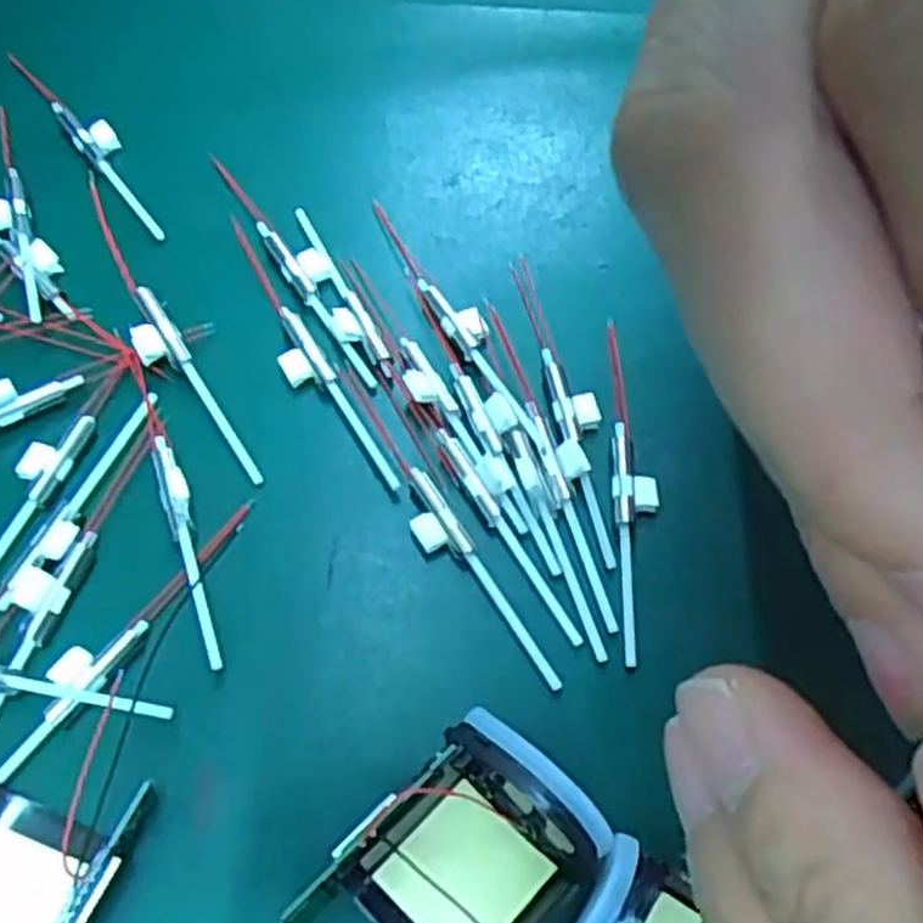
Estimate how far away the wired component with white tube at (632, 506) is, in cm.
21.8
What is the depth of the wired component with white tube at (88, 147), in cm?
26.1
